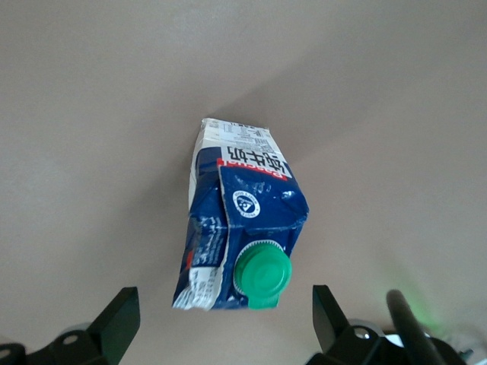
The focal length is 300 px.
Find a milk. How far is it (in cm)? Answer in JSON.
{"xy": [243, 220], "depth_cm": 15.4}
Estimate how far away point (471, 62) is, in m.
0.330
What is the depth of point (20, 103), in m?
0.296
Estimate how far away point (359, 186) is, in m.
0.380
